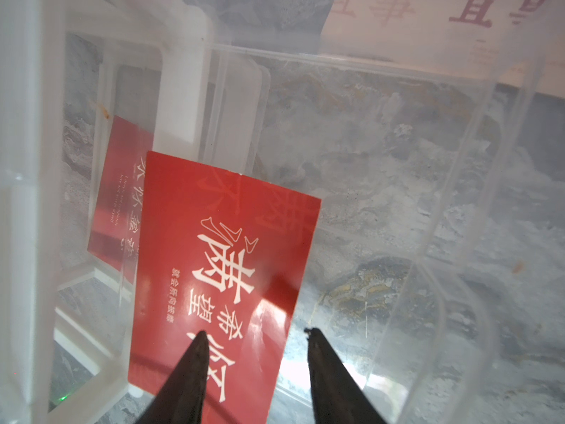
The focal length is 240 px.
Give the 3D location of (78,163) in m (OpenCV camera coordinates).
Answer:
(-0.239, -0.053, 0.255)

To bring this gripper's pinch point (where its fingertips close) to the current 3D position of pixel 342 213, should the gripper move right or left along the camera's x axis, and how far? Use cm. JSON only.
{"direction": "right", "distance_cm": 5.0}

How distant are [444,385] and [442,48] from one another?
0.641ft

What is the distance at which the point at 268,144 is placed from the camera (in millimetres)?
184

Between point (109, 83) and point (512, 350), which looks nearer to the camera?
point (512, 350)

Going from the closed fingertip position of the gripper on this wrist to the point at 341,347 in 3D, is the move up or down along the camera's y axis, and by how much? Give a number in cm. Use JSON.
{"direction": "down", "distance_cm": 4.7}

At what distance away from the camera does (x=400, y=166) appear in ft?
0.522

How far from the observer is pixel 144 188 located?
0.370ft

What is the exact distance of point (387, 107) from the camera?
0.157m

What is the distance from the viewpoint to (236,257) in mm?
104

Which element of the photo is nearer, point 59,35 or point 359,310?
point 59,35

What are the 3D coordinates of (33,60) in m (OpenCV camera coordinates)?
(-0.065, -0.037, 0.056)

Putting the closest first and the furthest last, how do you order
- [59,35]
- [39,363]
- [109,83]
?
[59,35], [39,363], [109,83]

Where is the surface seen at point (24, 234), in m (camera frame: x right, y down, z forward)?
(-0.081, 0.007, 0.067)

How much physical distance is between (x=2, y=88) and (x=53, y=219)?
3.6 cm

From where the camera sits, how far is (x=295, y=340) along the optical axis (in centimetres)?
20.0

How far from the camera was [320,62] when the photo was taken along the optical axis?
0.165 m

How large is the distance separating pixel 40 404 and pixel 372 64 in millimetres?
232

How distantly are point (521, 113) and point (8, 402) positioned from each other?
0.873ft

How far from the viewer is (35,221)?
2.58 inches

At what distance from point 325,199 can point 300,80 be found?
3.20 inches

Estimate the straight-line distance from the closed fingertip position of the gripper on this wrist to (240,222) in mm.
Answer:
47

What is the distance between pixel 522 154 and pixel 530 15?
0.209ft

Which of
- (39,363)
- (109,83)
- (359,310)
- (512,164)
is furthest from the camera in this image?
(109,83)

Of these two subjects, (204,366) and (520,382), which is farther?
(520,382)

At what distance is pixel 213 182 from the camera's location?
104 millimetres

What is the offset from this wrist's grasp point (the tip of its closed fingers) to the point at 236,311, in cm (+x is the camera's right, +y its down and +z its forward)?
(-1.3, -0.8, 1.0)
